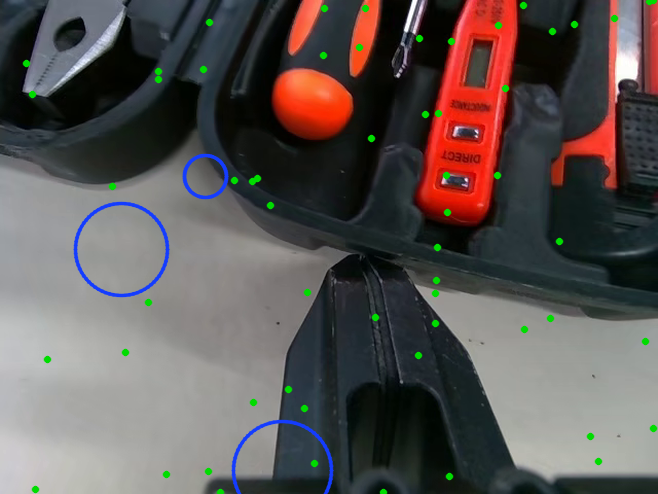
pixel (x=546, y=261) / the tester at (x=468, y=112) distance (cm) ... 4.1
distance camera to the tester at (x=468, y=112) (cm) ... 10.0
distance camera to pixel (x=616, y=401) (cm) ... 10.0
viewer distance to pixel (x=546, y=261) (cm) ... 9.0
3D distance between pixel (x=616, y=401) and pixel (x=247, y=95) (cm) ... 11.8
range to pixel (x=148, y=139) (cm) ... 10.5
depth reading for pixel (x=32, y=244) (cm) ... 10.9
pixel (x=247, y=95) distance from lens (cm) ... 10.0
